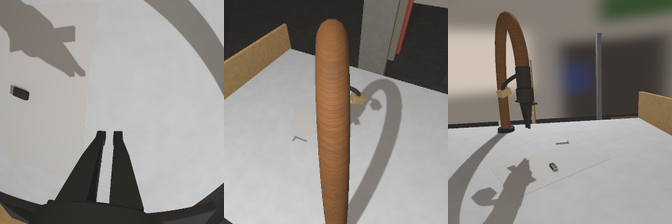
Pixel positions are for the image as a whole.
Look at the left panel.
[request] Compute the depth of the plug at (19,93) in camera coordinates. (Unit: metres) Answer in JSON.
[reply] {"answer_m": 0.231}
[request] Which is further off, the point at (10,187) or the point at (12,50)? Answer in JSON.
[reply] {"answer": "point at (10,187)"}
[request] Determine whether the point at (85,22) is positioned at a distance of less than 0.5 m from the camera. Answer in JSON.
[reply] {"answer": true}
